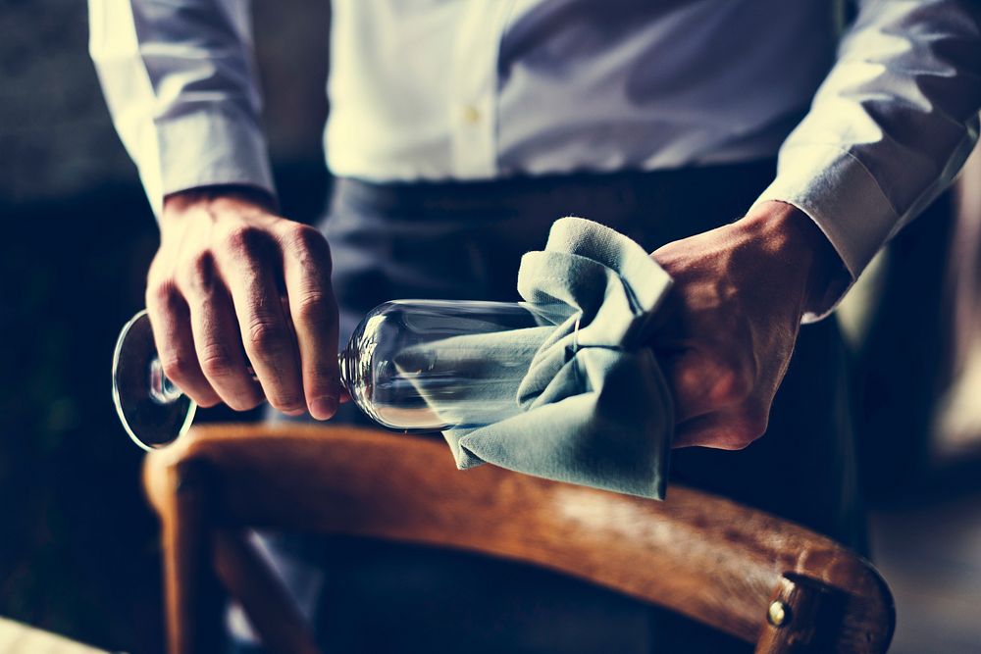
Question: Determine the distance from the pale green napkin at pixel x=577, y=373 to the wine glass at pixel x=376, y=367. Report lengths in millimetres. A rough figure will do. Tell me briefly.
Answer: Straight line: 108 mm.

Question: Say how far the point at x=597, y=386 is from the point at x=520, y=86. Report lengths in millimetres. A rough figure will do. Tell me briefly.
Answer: Roughly 358 mm.

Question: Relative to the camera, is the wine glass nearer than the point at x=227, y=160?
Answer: yes

